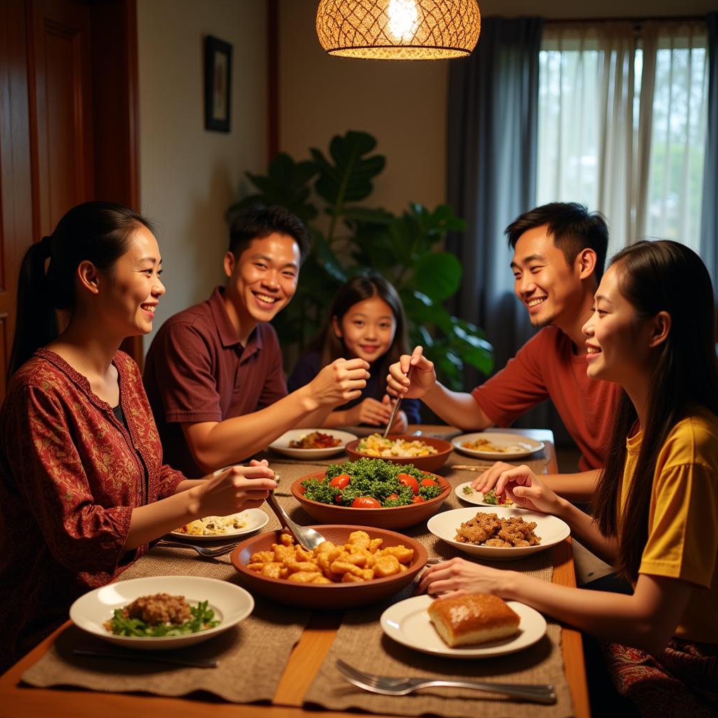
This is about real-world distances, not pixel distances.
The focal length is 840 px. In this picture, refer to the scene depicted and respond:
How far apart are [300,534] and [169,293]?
2.74 m

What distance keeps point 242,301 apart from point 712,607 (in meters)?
1.71

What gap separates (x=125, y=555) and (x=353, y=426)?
1.28m

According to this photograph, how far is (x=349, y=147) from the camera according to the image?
4820 mm

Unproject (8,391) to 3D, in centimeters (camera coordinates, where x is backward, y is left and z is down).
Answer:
(-168, 70, 6)

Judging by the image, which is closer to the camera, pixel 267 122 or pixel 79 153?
pixel 79 153

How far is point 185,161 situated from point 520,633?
3.51m

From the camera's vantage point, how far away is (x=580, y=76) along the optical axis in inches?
208

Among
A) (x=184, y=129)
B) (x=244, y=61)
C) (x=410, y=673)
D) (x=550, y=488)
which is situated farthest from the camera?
(x=244, y=61)

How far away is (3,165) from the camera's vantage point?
2.98 m

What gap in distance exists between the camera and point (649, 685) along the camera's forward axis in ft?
5.09

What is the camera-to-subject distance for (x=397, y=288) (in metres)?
4.86

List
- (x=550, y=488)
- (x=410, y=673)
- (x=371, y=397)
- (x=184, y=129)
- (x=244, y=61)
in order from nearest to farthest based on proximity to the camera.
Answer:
1. (x=410, y=673)
2. (x=550, y=488)
3. (x=371, y=397)
4. (x=184, y=129)
5. (x=244, y=61)

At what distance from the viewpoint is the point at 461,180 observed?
539cm

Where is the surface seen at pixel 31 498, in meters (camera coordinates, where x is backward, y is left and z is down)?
(-1.60, 0.62, 0.26)

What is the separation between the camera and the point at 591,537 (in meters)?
1.85

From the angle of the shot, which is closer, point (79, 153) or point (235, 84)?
point (79, 153)

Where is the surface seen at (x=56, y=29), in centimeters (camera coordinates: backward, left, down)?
(-331, 119, -129)

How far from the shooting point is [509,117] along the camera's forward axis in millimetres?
5294

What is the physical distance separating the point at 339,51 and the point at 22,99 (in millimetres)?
1517

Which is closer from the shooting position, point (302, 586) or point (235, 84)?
point (302, 586)

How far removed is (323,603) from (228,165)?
3926mm

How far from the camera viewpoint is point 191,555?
1661 mm
